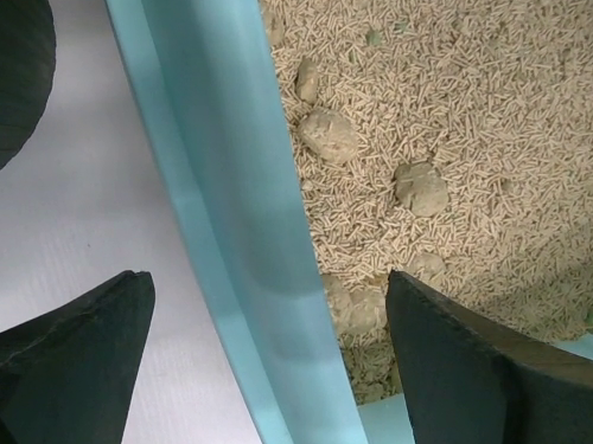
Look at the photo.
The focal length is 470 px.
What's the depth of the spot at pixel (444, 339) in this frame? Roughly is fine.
Roughly 10cm

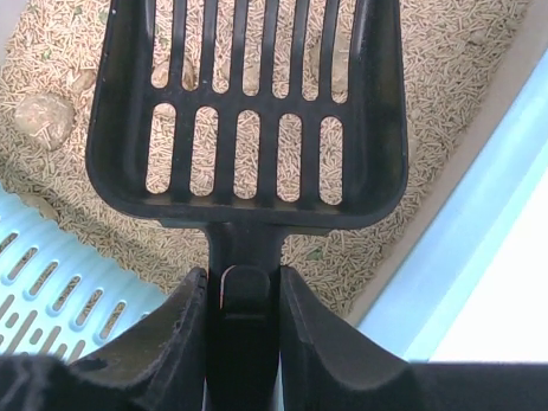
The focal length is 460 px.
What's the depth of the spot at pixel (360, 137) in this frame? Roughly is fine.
Roughly 17cm

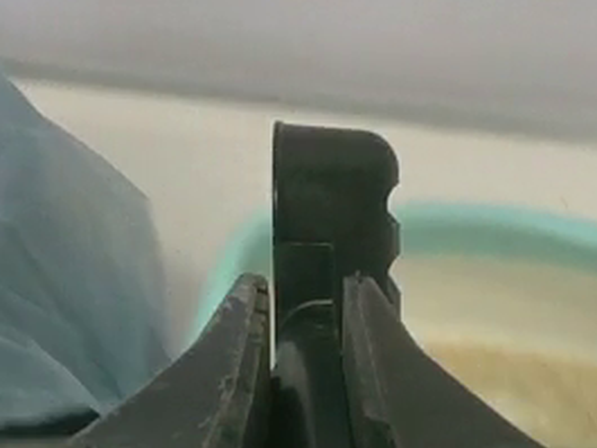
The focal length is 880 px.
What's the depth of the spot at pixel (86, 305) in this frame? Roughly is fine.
Roughly 44cm

